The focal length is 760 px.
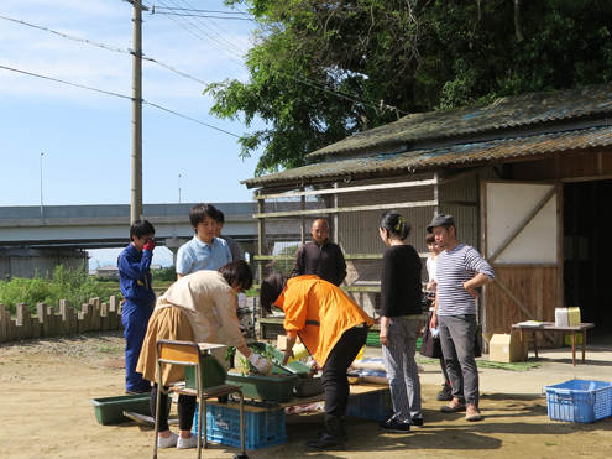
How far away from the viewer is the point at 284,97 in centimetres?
2669

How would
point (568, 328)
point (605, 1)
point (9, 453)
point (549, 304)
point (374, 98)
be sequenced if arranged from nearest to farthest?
point (9, 453)
point (568, 328)
point (549, 304)
point (605, 1)
point (374, 98)

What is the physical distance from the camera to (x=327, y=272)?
731 centimetres

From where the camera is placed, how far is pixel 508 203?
12198 millimetres

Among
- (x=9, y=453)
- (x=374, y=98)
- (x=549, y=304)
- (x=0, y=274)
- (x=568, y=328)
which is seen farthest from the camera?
(x=0, y=274)

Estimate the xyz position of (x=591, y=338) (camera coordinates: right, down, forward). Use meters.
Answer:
(5.27, 2.01, 13.89)

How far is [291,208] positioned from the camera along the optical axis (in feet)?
79.8

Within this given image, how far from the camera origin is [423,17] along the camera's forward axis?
22799mm

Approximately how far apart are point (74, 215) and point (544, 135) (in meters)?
33.5

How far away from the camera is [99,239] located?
43.4 meters

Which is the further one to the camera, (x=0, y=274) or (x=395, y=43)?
(x=0, y=274)

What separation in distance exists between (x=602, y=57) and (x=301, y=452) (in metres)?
17.4

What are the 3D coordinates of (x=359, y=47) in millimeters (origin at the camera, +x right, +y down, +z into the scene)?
(1586, -5410, 22923)

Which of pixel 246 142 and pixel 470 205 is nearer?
pixel 470 205

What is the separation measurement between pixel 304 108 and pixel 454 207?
1453 centimetres

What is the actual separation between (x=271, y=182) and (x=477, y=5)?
31.7ft

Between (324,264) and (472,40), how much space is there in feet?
54.7

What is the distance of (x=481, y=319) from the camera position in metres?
11.8

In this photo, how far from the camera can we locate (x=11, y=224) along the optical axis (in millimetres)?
41281

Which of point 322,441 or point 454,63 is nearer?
point 322,441

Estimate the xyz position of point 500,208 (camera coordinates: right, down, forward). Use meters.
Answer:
(3.11, -0.33, 12.15)

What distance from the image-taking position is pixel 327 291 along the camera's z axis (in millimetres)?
5715

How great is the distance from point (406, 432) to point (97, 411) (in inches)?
109
